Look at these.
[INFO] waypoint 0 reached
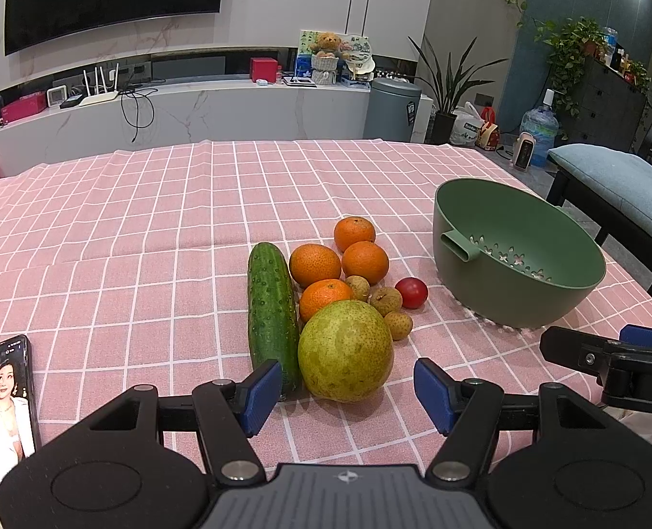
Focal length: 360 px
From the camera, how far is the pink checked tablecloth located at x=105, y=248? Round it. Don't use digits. Thirteen inches.
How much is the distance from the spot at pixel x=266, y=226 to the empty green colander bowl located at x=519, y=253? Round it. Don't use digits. Twelve inches.
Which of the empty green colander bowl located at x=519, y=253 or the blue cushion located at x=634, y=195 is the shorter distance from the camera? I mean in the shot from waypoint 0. The empty green colander bowl.
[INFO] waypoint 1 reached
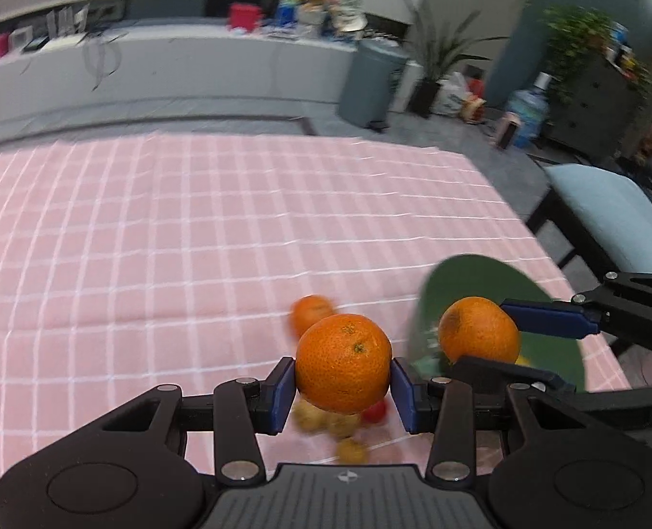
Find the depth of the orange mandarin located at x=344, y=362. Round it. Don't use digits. Five inches.
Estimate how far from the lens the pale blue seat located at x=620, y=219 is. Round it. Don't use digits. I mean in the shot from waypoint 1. Twenty-one inches.
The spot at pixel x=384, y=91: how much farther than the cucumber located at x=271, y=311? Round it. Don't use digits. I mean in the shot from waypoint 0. Fifty-one inches.
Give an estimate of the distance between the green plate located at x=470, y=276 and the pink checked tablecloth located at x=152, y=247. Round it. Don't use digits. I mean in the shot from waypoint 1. Thirteen inches.
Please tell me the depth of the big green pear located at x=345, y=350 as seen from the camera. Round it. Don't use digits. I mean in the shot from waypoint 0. Eight inches.
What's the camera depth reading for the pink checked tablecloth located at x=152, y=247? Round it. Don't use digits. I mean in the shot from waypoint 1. Fourteen inches.
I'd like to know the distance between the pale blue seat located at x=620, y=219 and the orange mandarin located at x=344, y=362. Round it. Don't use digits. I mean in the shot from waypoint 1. Twenty-eight inches.
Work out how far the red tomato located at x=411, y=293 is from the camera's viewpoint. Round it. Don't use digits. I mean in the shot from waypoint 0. Twelve inches.
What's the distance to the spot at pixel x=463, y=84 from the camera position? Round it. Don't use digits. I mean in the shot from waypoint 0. Seventy-one inches.
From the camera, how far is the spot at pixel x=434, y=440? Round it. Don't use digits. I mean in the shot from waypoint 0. Eight inches.
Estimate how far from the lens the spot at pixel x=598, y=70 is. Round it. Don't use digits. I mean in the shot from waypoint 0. Seventy-two inches.
